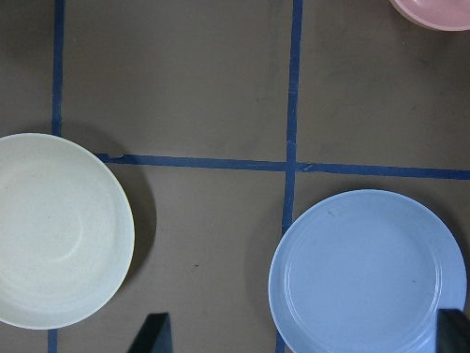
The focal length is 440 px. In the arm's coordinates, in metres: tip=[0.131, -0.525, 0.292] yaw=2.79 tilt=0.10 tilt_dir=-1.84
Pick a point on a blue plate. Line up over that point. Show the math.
Blue plate: pixel (367, 266)
Spot straight below the gripper: (283, 216)
Offset right in the picture ≈ 0.087 m
Offset up in the picture ≈ -0.055 m
Picture right, in the arm's axes = (cos(yaw), sin(yaw)) = (cos(2.79), sin(2.79)) = (-0.939, 0.344)
Picture up, in the arm's axes = (-sin(yaw), cos(yaw)) = (-0.344, -0.939)
Move = offset right * picture right + offset up * picture up = 0.087 * (-0.939, 0.344) + (-0.055) * (-0.344, -0.939) = (-0.063, 0.082) m
Target = tip + move = (0.131, -0.525) + (-0.063, 0.082) = (0.068, -0.443) m
Distance to move = sqrt((-0.063)^2 + 0.082^2) = 0.103 m
Already lined up (within 0.02 m)? 0.103 >= 0.02, so no
